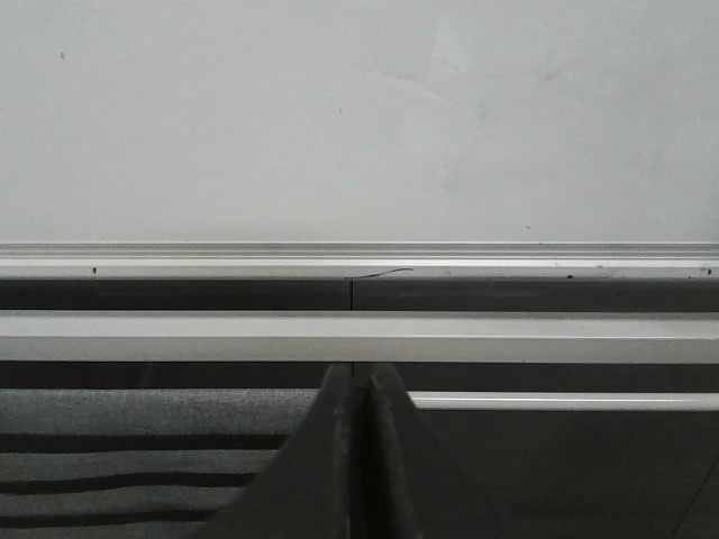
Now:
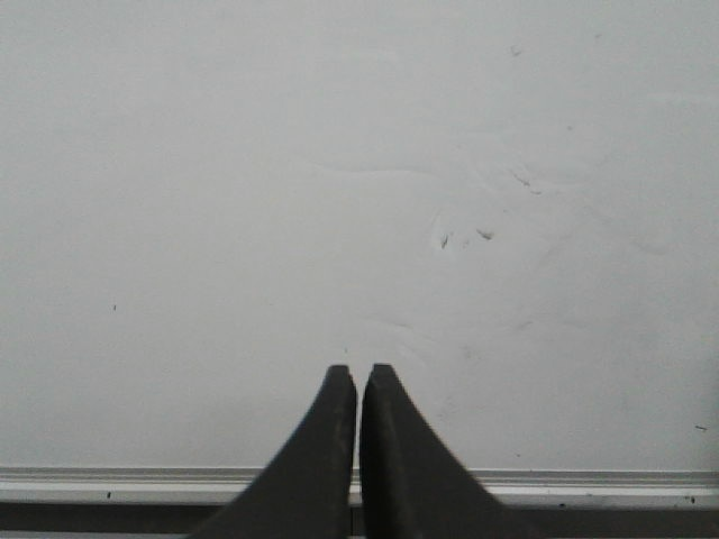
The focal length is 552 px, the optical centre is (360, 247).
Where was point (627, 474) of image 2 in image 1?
[642, 246]
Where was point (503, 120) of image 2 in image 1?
out of view
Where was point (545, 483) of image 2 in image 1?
[553, 256]
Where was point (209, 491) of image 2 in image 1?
[200, 266]
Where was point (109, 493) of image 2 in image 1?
[94, 268]
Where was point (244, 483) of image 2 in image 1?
[236, 258]
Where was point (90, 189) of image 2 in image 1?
out of view
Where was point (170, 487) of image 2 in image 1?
[158, 263]
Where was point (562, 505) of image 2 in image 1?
[569, 277]
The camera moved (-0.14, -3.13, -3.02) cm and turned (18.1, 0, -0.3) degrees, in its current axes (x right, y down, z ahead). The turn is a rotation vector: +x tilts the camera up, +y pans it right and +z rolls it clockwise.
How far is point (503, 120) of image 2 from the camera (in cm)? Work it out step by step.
Match in image 1: out of view, so can't triangulate
Depth ≈ 22.6 cm
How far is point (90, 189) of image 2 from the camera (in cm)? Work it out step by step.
Match in image 1: out of view, so can't triangulate
Depth ≈ 23.9 cm
